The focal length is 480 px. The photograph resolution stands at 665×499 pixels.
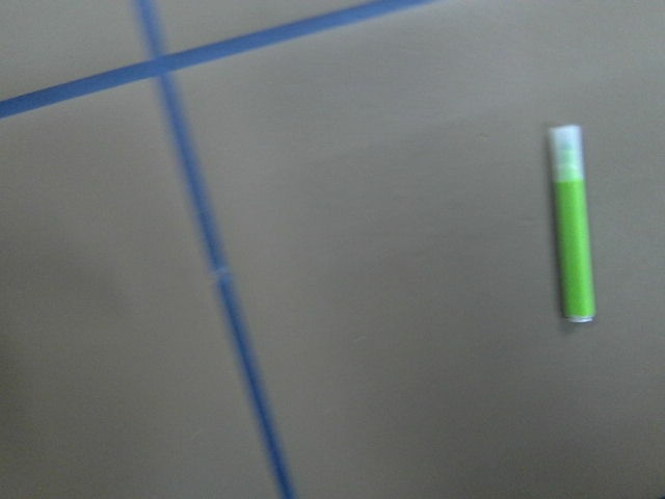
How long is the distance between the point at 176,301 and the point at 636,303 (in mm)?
319

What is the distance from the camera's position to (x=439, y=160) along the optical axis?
12.59 inches

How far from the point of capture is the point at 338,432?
0.34 metres

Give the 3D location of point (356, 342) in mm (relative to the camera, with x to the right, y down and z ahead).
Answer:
(16, 62, 329)

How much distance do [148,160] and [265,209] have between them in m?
0.08

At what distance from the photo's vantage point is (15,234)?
0.995ft

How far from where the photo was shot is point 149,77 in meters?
0.30

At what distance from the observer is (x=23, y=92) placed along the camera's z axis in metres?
0.29

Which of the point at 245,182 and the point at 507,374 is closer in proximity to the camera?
the point at 245,182

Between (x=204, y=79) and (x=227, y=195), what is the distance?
0.07m

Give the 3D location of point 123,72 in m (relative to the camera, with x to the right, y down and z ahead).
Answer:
(-0.130, -0.111, 0.298)

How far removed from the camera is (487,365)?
1.112 feet

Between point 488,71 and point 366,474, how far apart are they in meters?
0.29

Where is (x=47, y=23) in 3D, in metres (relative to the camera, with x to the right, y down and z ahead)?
(-0.174, -0.139, 0.292)

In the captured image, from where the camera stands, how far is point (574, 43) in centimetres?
31.8

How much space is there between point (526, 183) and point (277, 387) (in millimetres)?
217

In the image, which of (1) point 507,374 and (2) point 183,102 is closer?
(2) point 183,102

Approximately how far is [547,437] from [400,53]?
0.29m

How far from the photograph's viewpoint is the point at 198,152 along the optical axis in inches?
12.09

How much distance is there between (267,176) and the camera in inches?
12.29
